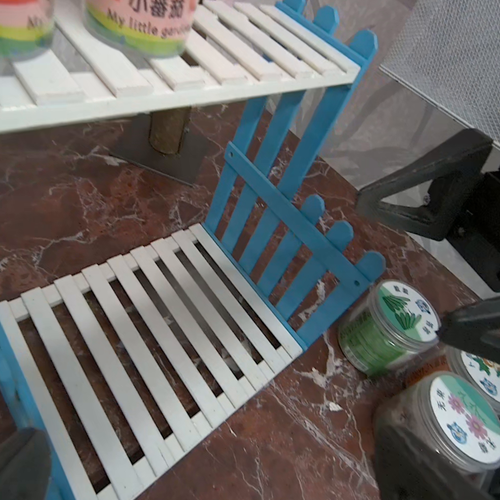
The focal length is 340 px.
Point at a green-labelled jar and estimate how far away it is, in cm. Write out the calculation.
Pixel: (384, 328)
Endpoints: (347, 358), (425, 299)
Apparent size = √((425 - 347)² + (358 - 299)²) = 98 px
Actual size ≈ 11.5 cm
Depth = focal length · actual size / apparent size = 340 · 11.5 / 98 = 39.9 cm
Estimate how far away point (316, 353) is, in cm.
43.0
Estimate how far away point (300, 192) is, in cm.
64.2
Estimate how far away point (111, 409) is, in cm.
32.4
